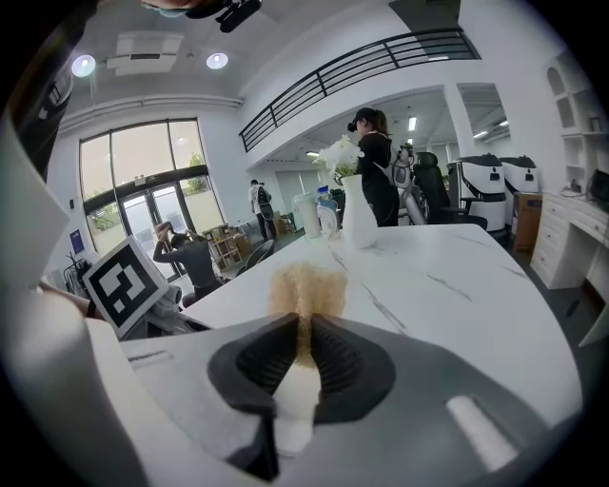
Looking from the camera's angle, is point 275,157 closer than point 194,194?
No

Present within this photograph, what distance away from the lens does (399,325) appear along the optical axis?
15.6 cm

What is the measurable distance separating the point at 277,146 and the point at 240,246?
110.03 inches

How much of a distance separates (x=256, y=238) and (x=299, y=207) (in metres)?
4.244

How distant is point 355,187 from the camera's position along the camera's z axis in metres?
0.358

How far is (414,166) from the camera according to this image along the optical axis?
113.5cm

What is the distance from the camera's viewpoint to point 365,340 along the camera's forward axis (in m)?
0.066

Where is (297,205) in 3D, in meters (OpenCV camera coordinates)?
(-0.034, -0.154, 0.584)

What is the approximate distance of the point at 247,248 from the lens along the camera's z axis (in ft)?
12.128

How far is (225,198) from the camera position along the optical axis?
3.932 meters

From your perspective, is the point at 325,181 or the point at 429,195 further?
the point at 325,181

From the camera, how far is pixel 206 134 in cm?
321.7

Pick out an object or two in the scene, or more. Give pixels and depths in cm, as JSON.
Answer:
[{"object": "scrubber", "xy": [307, 289], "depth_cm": 11.2}]

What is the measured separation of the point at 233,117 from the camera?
12.181 ft

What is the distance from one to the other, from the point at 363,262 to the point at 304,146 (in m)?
4.958

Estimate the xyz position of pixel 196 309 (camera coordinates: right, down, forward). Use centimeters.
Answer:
(-28.3, 17.4, 30.0)

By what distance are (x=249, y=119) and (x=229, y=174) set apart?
6.535 feet

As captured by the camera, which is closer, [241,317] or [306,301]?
[306,301]
